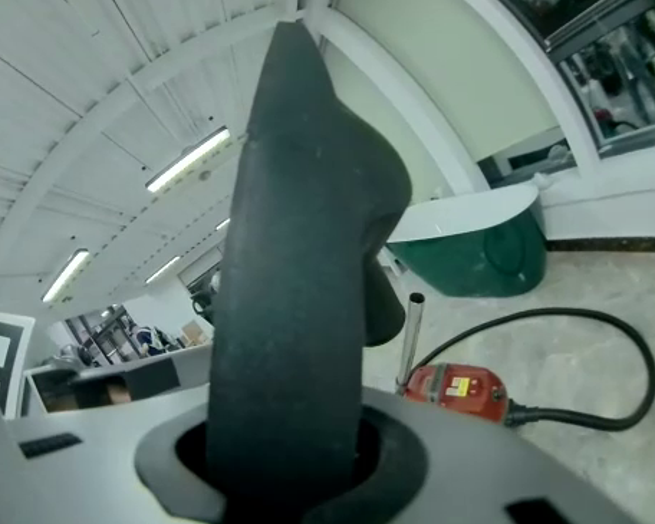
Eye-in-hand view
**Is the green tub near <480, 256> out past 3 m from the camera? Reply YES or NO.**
NO

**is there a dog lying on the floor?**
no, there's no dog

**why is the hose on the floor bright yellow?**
it isn't yellow, the hose on the floor is black.

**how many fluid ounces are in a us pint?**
there are 16 us fluid ounces in a us pint.

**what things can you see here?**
there's a big dark gripper part, a red machine with a black hose, a metal tube, a green container with a white top, ceiling lights and some cluttered shelving or work surfaces in the back.

